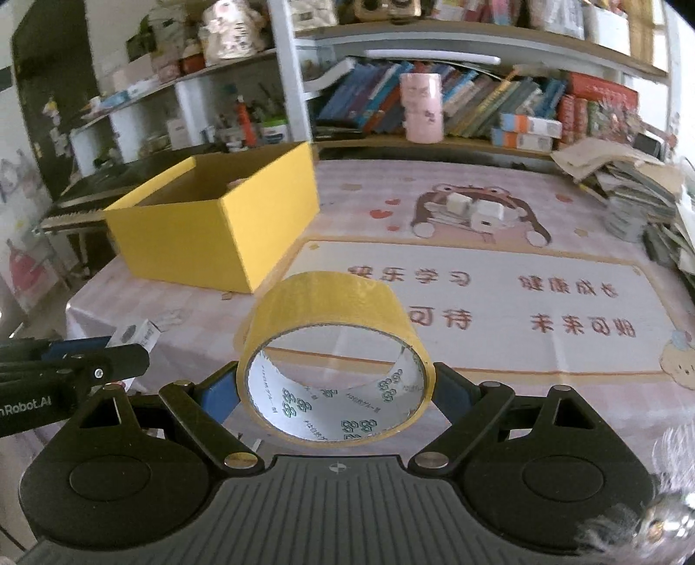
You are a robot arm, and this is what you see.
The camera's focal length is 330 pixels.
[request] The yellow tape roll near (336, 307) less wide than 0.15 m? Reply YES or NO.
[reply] YES
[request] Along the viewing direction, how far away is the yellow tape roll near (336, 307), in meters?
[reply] The camera is 0.114 m from the yellow tape roll near (336, 307).
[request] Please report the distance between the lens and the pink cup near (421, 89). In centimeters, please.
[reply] 57.6 cm, roughly.
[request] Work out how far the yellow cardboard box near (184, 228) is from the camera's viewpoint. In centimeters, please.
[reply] Close to 32.3 cm.
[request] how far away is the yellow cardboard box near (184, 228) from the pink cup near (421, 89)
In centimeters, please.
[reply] ~55.5 cm
